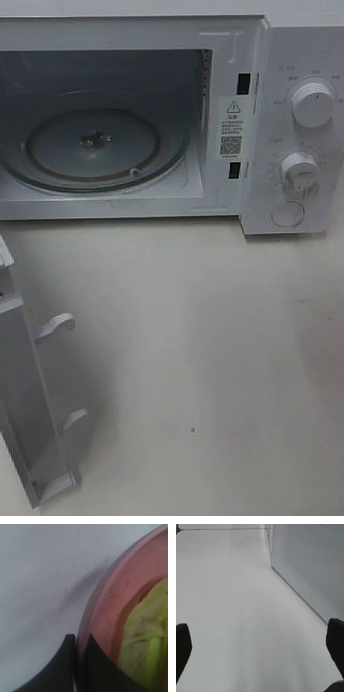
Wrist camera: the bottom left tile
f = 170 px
(1) Need depth of the round pink plate located at column 123, row 583 from the camera. I need it in m.
Solution: 0.128
(2) What is the distance between the round pink plate located at column 123, row 583 and the sandwich located at column 150, row 636, measured point to point in m?
Solution: 0.041
(3) how far behind the sandwich located at column 150, row 636, depth-wise, is pixel column 57, row 603 in m?
Solution: 0.119
